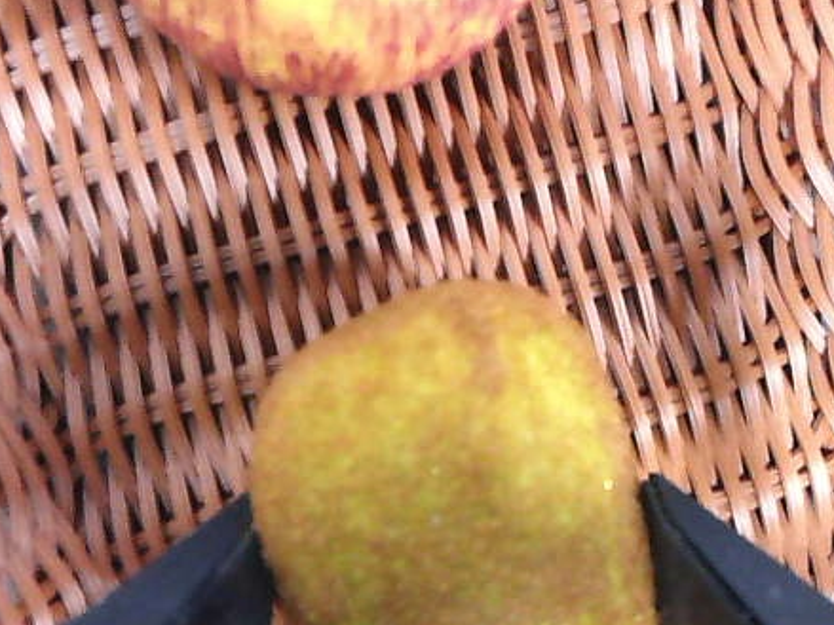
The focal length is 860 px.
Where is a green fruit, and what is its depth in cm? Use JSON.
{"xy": [443, 466], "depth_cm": 9.8}
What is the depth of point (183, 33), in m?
0.112
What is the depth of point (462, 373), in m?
0.101
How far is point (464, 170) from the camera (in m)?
0.154
